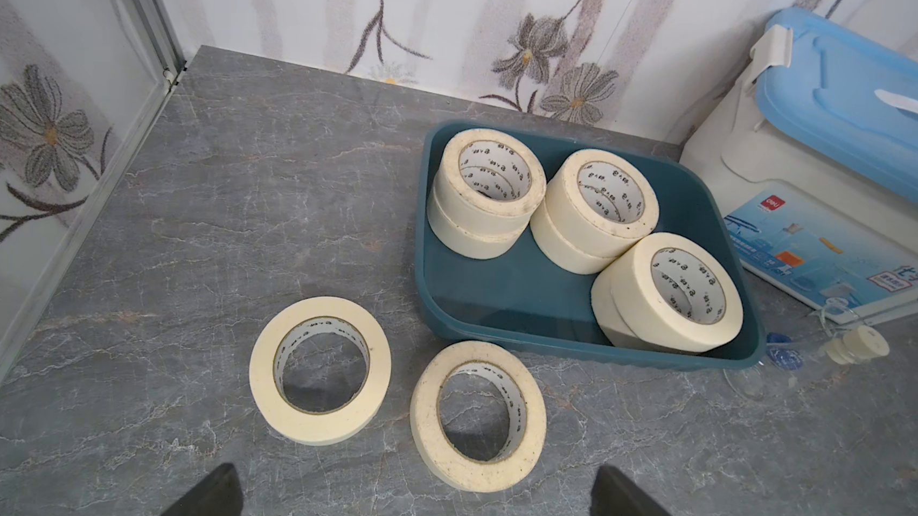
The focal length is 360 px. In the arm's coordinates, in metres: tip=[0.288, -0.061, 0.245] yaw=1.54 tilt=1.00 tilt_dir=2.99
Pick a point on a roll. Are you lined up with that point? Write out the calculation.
Roll: at (326, 314)
Where the gripper would land if it went straight down: (360, 494)
Gap right in the picture ≈ -0.041 m
Gap up in the picture ≈ 0.132 m
Picture right, in the arm's axes = (cos(yaw), sin(yaw)) = (cos(1.54), sin(1.54)) = (0.031, 1.000)
Picture up, in the arm's axes = (-sin(yaw), cos(yaw)) = (-1.000, 0.031)
Move = gap right × picture right + gap up × picture up = -0.041 × (0.031, 1.000) + 0.132 × (-1.000, 0.031) = (-0.133, -0.037) m
Target = tip + move = (0.288, -0.061) + (-0.133, -0.037) = (0.155, -0.098) m
Length of the move = √((-0.133)² + (-0.037)²) = 0.138 m
Lined up (within 0.02 m)? 0.138 ≥ 0.02, so no
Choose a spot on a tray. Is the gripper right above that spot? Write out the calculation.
Tray: at (509, 301)
Where the gripper would land if it went straight down: (360, 494)
Gap right in the picture ≈ 0.152 m
Gap up in the picture ≈ 0.174 m
Picture right, in the arm's axes = (cos(yaw), sin(yaw)) = (cos(1.54), sin(1.54)) = (0.031, 1.000)
Picture up, in the arm's axes = (-sin(yaw), cos(yaw)) = (-1.000, 0.031)
Move = gap right × picture right + gap up × picture up = 0.152 × (0.031, 1.000) + 0.174 × (-1.000, 0.031) = (-0.169, 0.157) m
Target = tip + move = (0.288, -0.061) + (-0.169, 0.157) = (0.119, 0.096) m
Length of the move = √((-0.169)² + 0.157²) = 0.231 m
Lined up (within 0.02 m)? 0.231 ≥ 0.02, so no
